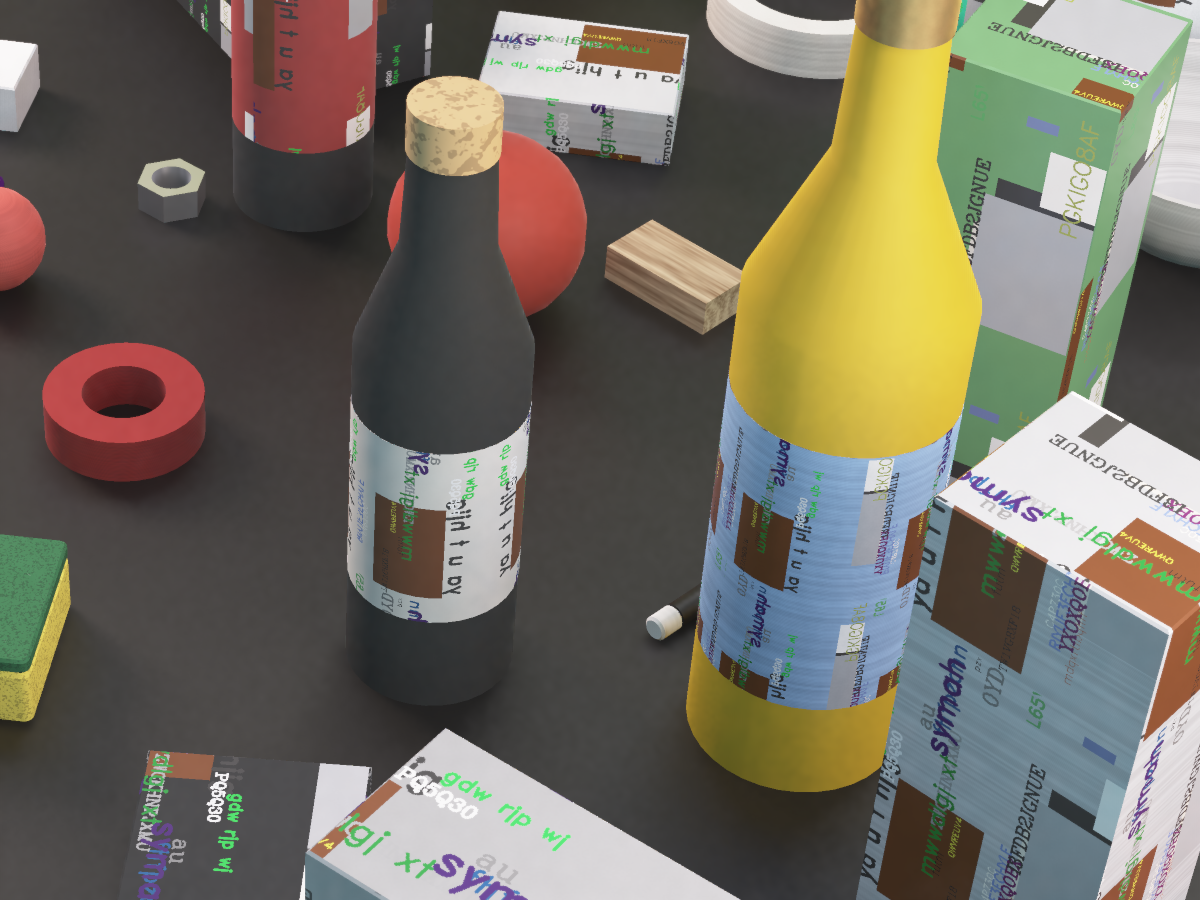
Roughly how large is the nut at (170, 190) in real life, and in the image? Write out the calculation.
Real size ~ 2.8 cm
Edge pixels: (138, 192), (204, 188)
Apparent size = sqrt((204 - 138)**2 + (192 - 188)**2) = 66 px
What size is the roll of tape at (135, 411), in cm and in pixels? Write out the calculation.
Real size ~ 6.0 cm
Edge pixels: (44, 414), (204, 410)
Apparent size = sqrt((204 - 44)**2 + (414 - 410)**2) = 160 px
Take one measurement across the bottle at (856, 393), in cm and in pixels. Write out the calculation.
Real size ~ 7.5 cm
Edge pixels: (728, 376), (963, 407)
Apparent size = sqrt((963 - 728)**2 + (407 - 376)**2) = 237 px
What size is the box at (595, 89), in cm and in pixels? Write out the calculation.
Real size ~ 8.9 cm
Edge pixels: (480, 75), (680, 100)
Apparent size = sqrt((680 - 480)**2 + (100 - 75)**2) = 202 px
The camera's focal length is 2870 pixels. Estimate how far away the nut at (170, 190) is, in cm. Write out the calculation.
Distance from the camera = focal length * real size / apparent size = 2870 * 2.8 / 66 = 121.8 cm
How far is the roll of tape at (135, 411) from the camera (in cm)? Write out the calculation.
Distance from the camera = focal length * real size / apparent size = 2870 * 6.0 / 160 = 107.6 cm
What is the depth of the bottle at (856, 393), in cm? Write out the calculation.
Distance from the camera = focal length * real size / apparent size = 2870 * 7.5 / 237 = 90.8 cm
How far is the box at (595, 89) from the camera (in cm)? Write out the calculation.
Distance from the camera = focal length * real size / apparent size = 2870 * 8.9 / 202 = 126.5 cm
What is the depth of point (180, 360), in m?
1.115
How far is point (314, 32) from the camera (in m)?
1.156
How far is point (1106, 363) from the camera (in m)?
1.121
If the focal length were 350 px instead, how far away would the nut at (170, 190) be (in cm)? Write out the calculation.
Distance from the camera = focal length * real size / apparent size = 350 * 2.8 / 66 = 14.8 cm
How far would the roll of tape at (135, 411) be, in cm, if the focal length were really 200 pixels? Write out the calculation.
Distance from the camera = focal length * real size / apparent size = 200 * 6.0 / 160 = 7.5 cm
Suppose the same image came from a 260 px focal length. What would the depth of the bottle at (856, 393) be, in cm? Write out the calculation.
Distance from the camera = focal length * real size / apparent size = 260 * 7.5 / 237 = 8.2 cm
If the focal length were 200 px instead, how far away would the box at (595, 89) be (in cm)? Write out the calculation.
Distance from the camera = focal length * real size / apparent size = 200 * 8.9 / 202 = 8.8 cm
